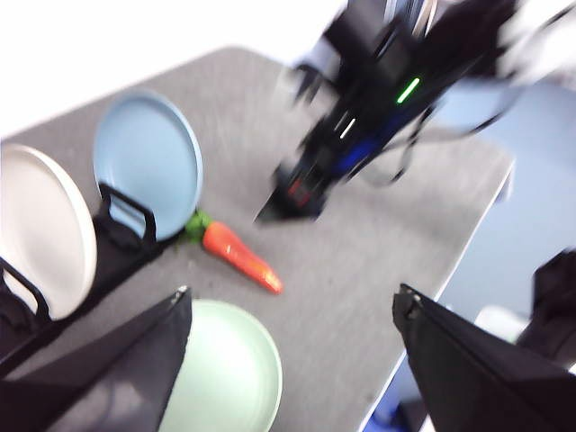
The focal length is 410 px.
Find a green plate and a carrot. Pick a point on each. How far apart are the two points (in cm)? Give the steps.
Green plate: pixel (229, 373), depth ≈ 47.5 cm
Carrot: pixel (238, 255), depth ≈ 57.3 cm
Offset in the image plane ≈ 12.7 cm
Depth offset = 57.3 - 47.5 = 9.8 cm
Total distance = √(offset in the image plane² + depth offset²) = √(12.7² + 9.8²) = 16.0 cm
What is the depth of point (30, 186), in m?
0.488
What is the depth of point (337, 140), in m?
0.461
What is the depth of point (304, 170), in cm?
52.3
